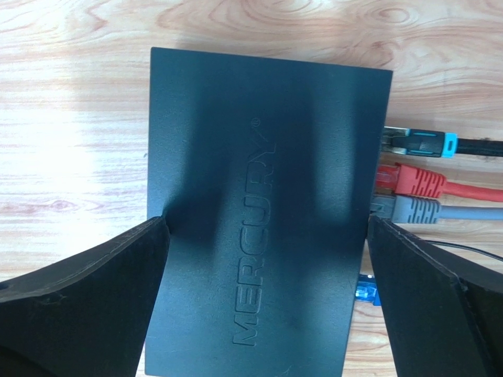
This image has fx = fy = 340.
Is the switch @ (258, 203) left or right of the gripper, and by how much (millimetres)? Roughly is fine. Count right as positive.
-3
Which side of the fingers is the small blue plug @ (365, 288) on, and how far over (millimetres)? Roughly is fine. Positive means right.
49
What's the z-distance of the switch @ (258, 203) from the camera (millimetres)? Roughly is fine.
144
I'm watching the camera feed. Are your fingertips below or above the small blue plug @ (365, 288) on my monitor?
above
